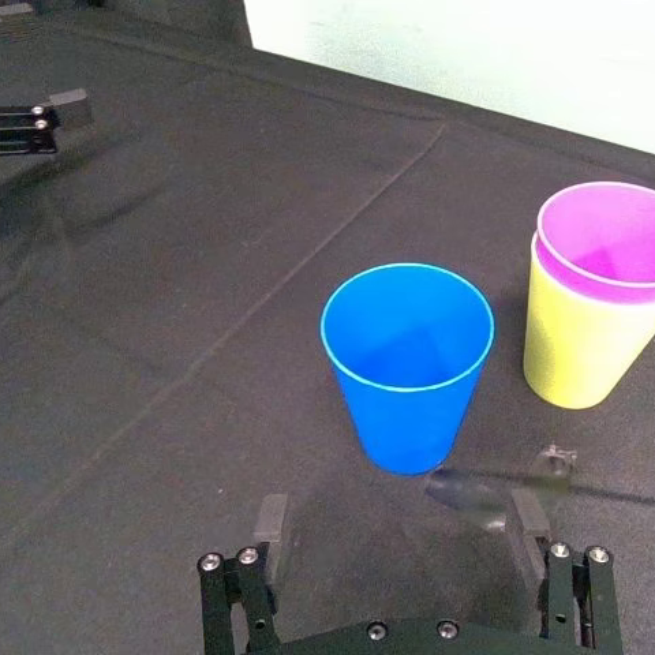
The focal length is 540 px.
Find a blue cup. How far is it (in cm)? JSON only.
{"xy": [407, 367], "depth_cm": 26.1}
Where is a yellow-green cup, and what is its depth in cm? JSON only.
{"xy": [587, 351], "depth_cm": 22.4}
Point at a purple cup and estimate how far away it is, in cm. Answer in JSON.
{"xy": [622, 240], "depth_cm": 24.1}
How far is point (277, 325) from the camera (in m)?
0.31
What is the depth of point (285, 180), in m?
0.41
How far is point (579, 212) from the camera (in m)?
0.23
